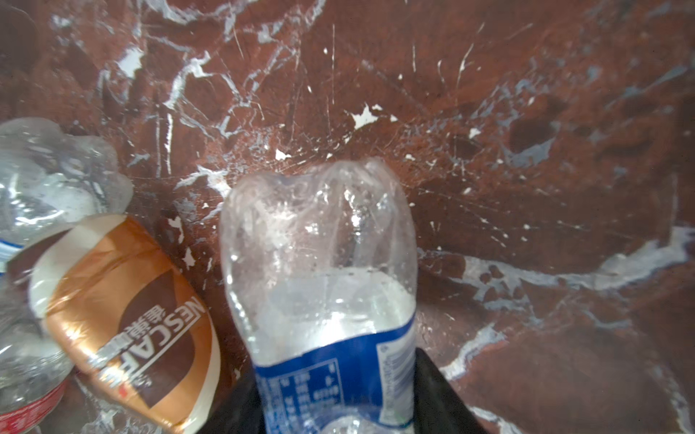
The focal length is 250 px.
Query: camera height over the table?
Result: 129 mm
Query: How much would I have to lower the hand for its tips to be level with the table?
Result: 46 mm
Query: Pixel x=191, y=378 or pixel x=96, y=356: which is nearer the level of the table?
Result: pixel x=191, y=378
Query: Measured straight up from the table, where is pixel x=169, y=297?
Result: 30 mm
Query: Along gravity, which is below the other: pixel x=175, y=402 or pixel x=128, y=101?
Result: pixel x=128, y=101
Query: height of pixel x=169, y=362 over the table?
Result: 42 mm
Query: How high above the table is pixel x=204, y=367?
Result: 29 mm
